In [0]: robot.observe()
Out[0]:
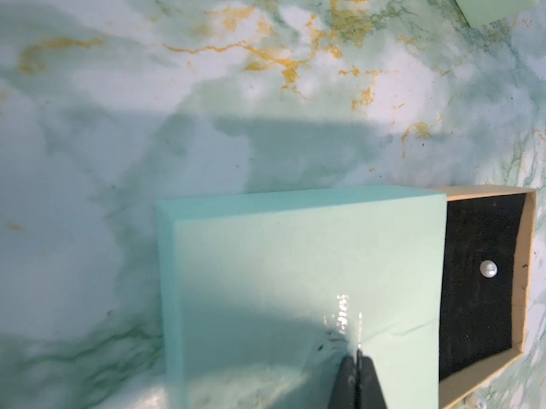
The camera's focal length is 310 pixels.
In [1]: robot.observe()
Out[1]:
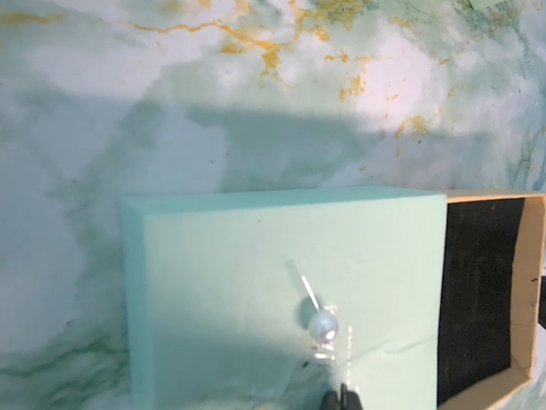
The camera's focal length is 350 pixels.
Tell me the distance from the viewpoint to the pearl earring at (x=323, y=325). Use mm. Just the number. 90
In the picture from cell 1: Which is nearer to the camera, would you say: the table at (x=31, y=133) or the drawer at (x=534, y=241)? table
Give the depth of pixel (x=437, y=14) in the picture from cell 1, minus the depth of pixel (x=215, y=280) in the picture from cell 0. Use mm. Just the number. 77
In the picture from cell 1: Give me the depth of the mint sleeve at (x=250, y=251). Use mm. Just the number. 80
